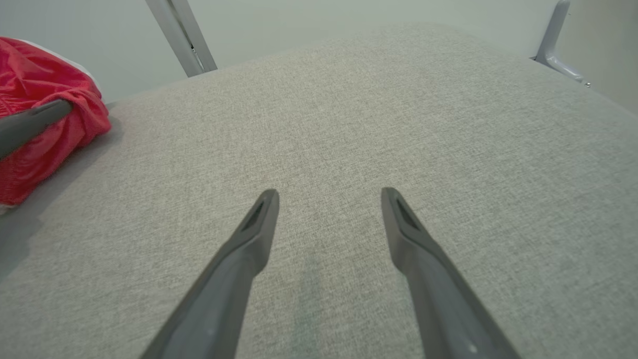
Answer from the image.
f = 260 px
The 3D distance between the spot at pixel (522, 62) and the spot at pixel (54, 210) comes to 42.6cm.
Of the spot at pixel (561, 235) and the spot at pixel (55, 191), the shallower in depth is the spot at pixel (561, 235).
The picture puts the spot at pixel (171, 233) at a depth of 16.0cm.
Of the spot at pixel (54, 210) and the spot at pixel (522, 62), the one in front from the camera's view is the spot at pixel (54, 210).
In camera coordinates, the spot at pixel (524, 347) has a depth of 10.3cm.
